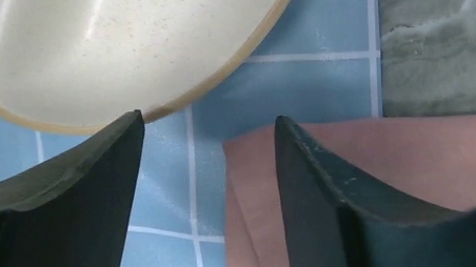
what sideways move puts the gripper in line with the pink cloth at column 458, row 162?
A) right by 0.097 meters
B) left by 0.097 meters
A
